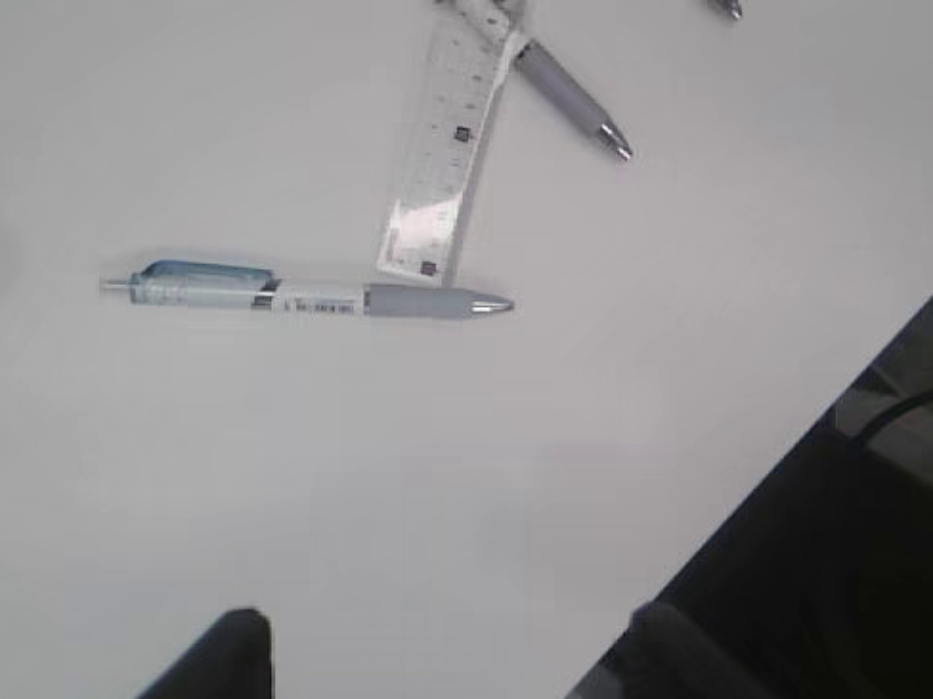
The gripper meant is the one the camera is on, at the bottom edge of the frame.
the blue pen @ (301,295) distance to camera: 338 mm.
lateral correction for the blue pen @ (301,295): Left: 52 mm.
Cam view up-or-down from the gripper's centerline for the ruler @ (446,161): Up.
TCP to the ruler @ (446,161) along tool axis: 256 mm.
